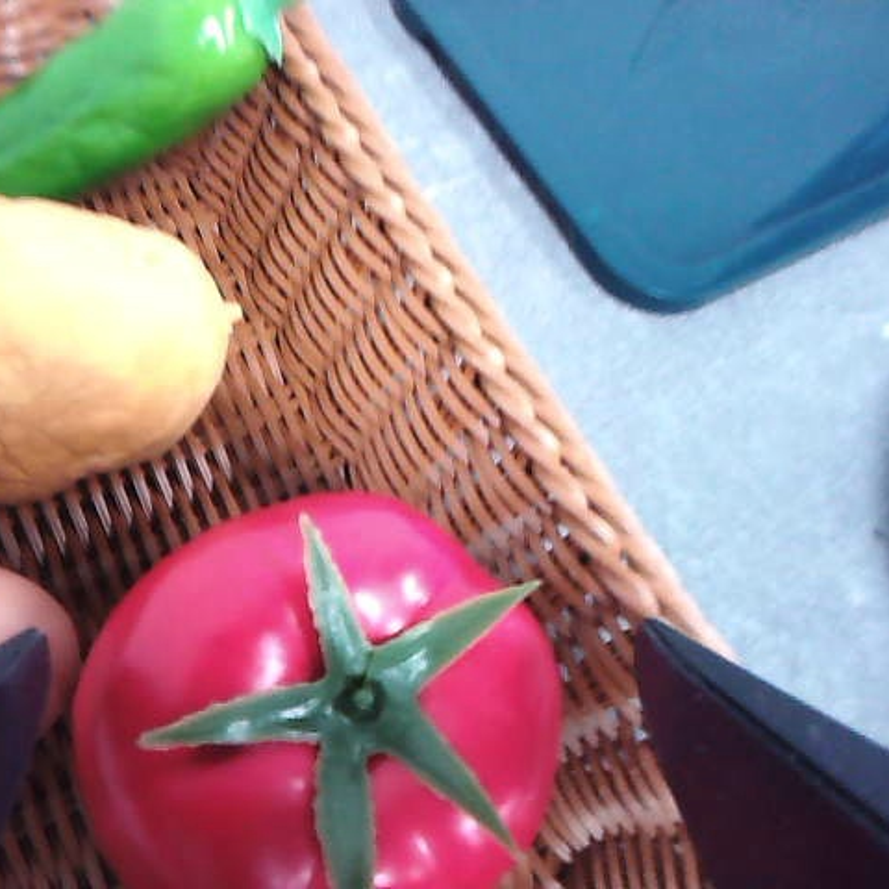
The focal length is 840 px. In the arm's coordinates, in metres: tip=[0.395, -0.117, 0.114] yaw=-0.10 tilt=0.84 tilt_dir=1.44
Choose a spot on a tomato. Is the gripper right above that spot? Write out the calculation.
Tomato: at (323, 695)
Going straight down, the gripper lands at: (351, 658)
Gap right in the picture ~ -0.004 m
Gap up in the picture ~ -0.005 m
Picture right, in the arm's axes = (cos(yaw), sin(yaw)) = (cos(-0.10), sin(-0.10)) = (0.995, -0.100)
Picture up, in the arm's axes = (-sin(yaw), cos(yaw)) = (0.100, 0.995)
Move = gap right * picture right + gap up * picture up = -0.004 * (0.995, -0.100) + (-0.005) * (0.100, 0.995) = (-0.004, -0.005) m
Goal = tip + move = (0.395, -0.117) + (-0.004, -0.005) = (0.391, -0.122) m
Distance to move = sqrt((-0.004)**2 + (-0.005)**2) = 0.006 m
Lined up (within 0.02 m)? 0.006 < 0.02, so yes
